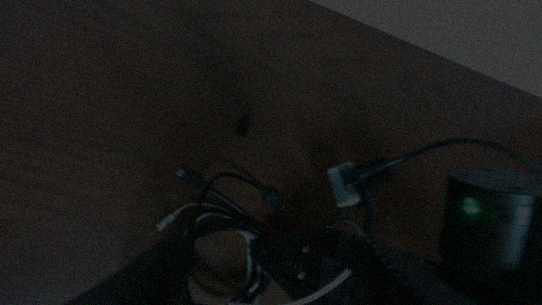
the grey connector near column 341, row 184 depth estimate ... 24.2 centimetres
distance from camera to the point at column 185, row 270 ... 8.2 centimetres
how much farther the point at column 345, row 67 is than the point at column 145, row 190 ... 14.9 centimetres
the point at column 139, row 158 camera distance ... 26.5 centimetres
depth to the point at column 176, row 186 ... 27.2 centimetres
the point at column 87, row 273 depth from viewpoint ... 22.6 centimetres
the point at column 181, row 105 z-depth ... 29.5 centimetres
